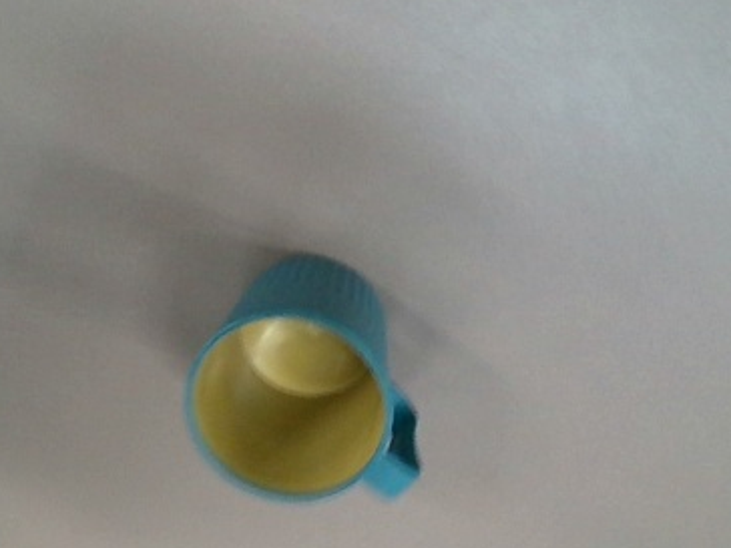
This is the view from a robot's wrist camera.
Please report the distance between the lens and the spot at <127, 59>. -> 14.0 inches
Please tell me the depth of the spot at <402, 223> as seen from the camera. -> 14.6 inches
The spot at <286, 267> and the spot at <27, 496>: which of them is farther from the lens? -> the spot at <27, 496>
